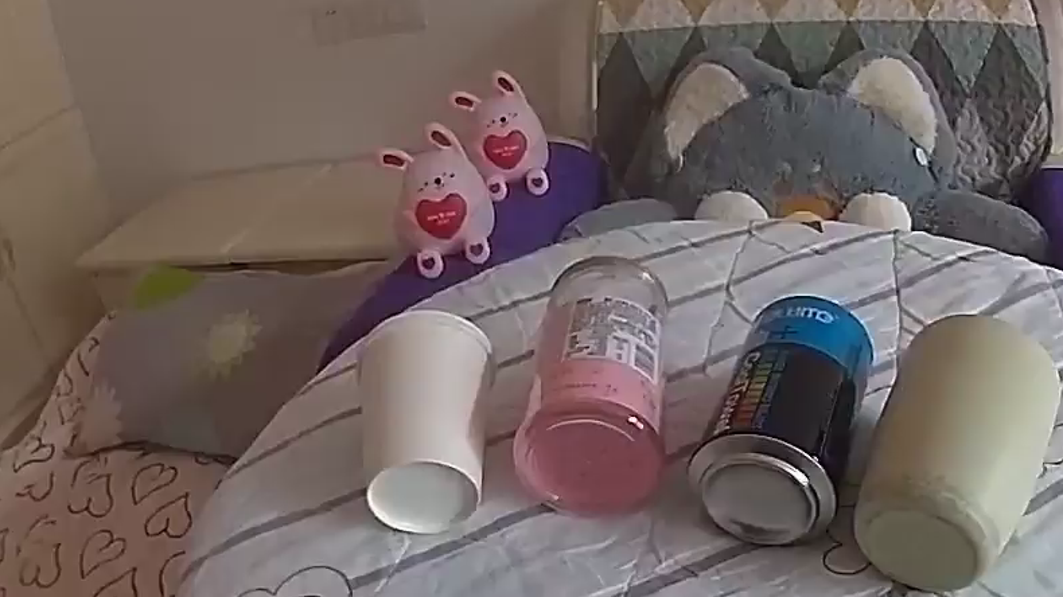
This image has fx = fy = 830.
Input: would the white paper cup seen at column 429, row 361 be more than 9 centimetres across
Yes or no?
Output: No
